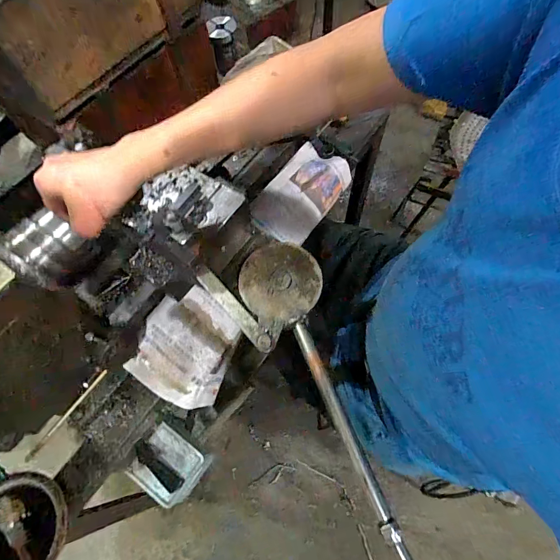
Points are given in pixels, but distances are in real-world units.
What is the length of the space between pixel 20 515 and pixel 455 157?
3.258ft

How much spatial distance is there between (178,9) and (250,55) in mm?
242

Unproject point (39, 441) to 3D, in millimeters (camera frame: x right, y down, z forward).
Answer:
(-334, 224, 488)

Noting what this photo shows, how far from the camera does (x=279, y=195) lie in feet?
2.156

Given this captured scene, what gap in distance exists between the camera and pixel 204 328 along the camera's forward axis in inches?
22.87

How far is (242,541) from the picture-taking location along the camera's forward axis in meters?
1.082

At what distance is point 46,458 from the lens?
1.601 feet

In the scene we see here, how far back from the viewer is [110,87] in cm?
59.4

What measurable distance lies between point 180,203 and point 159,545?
1.146 m

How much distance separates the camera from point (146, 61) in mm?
611

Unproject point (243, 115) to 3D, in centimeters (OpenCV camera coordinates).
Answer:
(-3.4, -15.5, 33.4)

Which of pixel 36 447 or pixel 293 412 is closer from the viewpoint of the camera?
pixel 36 447

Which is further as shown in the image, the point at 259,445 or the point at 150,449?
the point at 259,445

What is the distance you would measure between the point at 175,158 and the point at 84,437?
1.427 ft

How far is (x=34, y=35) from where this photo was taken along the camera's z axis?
1.557 feet

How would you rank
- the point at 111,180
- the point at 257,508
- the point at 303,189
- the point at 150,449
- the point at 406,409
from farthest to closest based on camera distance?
the point at 257,508 → the point at 303,189 → the point at 150,449 → the point at 406,409 → the point at 111,180

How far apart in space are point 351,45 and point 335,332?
1.327ft

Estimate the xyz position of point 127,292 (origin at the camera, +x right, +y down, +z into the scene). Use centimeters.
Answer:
(-20.6, 1.7, 47.5)

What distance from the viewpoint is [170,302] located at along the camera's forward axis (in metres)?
0.556

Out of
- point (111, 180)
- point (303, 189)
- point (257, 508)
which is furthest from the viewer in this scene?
point (257, 508)

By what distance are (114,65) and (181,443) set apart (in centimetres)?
62.5

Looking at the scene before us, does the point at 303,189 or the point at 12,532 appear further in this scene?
the point at 303,189

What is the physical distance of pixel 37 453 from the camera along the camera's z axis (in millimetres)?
484
